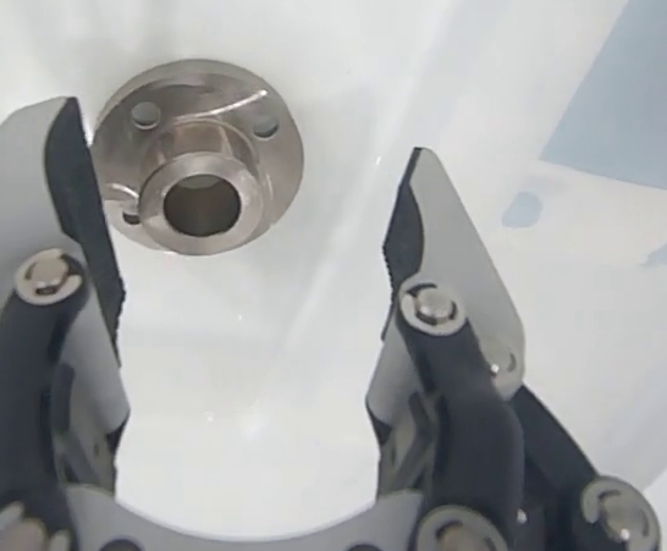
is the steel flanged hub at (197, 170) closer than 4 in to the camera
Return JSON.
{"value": false}
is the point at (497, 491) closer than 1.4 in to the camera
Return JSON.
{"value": false}
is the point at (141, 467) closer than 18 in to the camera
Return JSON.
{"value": true}
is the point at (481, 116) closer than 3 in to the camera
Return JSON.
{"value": false}
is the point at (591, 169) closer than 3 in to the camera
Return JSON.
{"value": false}
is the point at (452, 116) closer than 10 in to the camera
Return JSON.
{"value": true}
